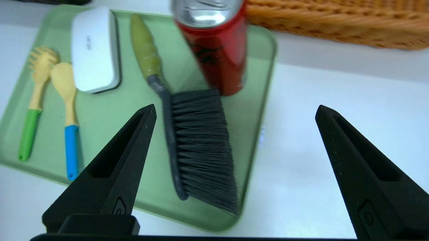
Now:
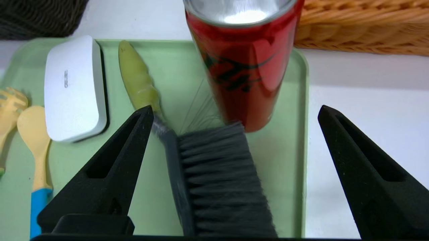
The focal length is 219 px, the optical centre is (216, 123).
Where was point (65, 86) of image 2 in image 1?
[88, 49]
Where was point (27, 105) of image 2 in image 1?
[57, 61]
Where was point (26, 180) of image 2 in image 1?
[59, 118]
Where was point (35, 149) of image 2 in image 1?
[64, 96]
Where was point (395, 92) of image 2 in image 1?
[344, 75]
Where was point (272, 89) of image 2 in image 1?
[234, 65]
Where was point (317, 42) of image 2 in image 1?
[288, 28]
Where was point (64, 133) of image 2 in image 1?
[87, 85]
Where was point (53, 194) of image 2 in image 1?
[79, 130]
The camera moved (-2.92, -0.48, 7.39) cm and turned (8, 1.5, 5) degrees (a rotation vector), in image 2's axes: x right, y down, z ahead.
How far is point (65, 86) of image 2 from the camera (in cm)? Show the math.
In image 1: (88, 49)
Lens distortion: small
Corrected for the turn = (88, 49) rotated by (-8, -1.5, -5) degrees = (80, 92)
Shift in x = 80 - 65 = 15 px
Pixels from centre = 80 - 216 = -136 px
Depth = (focal length * move right - pixels from centre * move ahead) / shift = (219 * (-2.92) - (-136) * 7.39) / 15 = (-639.48 - (-1005.04)) / 15 = 365.56 / 15 = 24.4 cm
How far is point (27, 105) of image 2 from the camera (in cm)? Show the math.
In image 1: (57, 61)
Lens distortion: small
Corrected for the turn = (57, 61) rotated by (-8, -1.5, -5) degrees = (49, 106)
Shift in x = 49 - 27 = 22 px
Pixels from centre = 49 - 216 = -167 px
Depth = (focal length * move right - pixels from centre * move ahead) / shift = (219 * (-2.92) - (-167) * 7.39) / 22 = (-639.48 - (-1234.13)) / 22 = 594.65 / 22 = 27.0 cm
